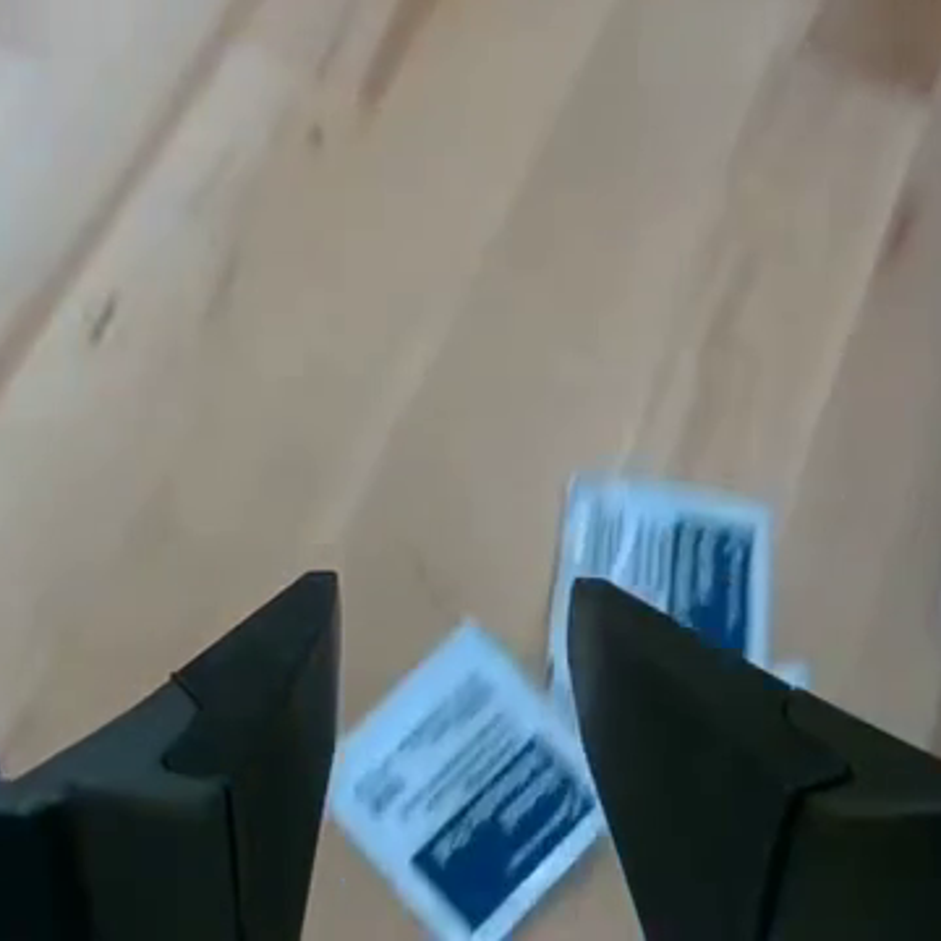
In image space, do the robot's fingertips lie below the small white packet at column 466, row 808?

no

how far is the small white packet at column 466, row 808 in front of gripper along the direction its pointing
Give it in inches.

1.9

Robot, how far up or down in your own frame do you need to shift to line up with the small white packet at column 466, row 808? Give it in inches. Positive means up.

-2.8

